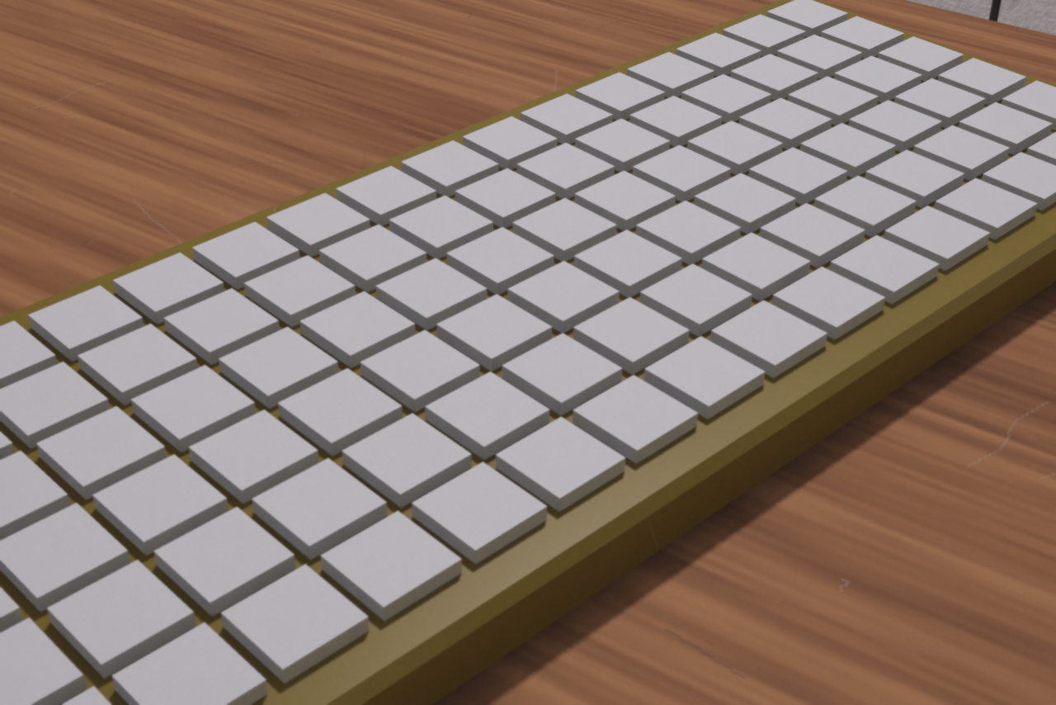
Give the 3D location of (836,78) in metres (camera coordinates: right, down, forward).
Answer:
(0.080, -0.071, 0.399)

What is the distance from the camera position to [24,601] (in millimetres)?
242

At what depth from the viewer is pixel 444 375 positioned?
0.942 feet

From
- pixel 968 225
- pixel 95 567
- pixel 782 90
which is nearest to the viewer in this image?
pixel 95 567

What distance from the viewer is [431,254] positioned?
1.075ft

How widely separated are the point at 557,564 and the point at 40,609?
8.2 centimetres

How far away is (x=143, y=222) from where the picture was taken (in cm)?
36.6

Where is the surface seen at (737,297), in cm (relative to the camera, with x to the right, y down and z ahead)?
(4.2, -1.1, 31.0)

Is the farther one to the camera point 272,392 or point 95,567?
point 272,392

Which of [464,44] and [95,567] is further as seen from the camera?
[464,44]

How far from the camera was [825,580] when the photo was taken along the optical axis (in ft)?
0.88

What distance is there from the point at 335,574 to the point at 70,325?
0.09m

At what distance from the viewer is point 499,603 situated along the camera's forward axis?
0.24m

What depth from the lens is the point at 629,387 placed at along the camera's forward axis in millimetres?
285

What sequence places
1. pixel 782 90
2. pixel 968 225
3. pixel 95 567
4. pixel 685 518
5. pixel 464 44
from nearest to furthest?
pixel 95 567
pixel 685 518
pixel 968 225
pixel 782 90
pixel 464 44

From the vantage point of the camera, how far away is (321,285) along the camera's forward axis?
12.31 inches

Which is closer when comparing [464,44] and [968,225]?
[968,225]

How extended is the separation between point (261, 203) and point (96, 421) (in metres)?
0.11

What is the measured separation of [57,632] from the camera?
236mm

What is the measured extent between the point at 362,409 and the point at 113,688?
0.07 m

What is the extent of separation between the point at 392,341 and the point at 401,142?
116 millimetres

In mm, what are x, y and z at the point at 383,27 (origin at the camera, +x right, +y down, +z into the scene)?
(-44, -98, 463)

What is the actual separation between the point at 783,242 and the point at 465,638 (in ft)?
0.43
